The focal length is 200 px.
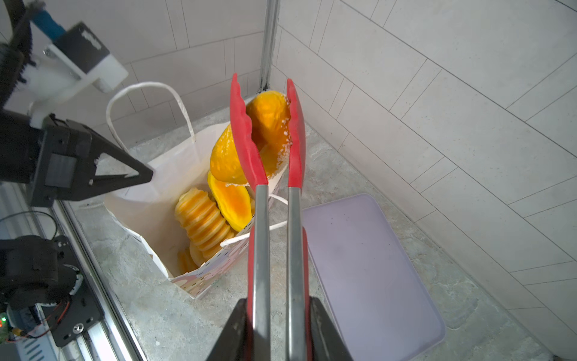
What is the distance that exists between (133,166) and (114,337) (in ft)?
1.109

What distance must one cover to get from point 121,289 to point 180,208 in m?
0.247

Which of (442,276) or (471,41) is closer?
(471,41)

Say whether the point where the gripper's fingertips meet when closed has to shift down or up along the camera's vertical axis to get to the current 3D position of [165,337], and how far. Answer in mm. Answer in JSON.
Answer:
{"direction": "down", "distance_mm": 210}

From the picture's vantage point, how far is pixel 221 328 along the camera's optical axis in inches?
16.50

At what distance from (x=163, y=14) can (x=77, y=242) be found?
526 millimetres

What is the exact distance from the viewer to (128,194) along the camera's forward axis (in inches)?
10.70

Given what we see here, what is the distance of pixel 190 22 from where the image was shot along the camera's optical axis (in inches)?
20.86

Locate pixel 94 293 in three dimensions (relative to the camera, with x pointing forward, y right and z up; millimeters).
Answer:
(405, -368, -183)

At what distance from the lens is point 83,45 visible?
0.179m

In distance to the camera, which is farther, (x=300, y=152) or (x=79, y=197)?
(x=79, y=197)

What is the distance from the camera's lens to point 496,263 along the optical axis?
0.534 metres

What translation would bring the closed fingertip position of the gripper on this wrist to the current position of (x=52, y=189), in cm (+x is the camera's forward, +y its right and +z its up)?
(9.9, -21.3, 5.6)

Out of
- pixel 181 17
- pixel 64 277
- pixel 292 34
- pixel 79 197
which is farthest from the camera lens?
pixel 292 34

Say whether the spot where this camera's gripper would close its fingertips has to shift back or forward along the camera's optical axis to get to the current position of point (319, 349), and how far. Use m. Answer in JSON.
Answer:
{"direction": "back", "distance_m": 0.030}

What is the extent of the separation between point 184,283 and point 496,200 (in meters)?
0.668

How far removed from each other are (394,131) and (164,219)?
0.597 m

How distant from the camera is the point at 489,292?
1.904 feet

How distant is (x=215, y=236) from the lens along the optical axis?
35.8 cm

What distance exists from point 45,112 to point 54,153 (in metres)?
0.035

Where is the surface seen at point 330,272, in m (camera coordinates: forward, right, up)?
(0.506, 0.132, -0.182)

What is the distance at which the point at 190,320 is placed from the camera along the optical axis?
416 mm

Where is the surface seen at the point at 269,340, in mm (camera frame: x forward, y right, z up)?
(71, -3, -47)

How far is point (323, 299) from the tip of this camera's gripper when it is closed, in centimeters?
43.5

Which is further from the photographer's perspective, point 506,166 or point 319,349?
point 506,166

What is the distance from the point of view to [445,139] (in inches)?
19.16

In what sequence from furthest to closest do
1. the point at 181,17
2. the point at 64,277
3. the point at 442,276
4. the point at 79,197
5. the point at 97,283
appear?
the point at 442,276 → the point at 181,17 → the point at 97,283 → the point at 64,277 → the point at 79,197
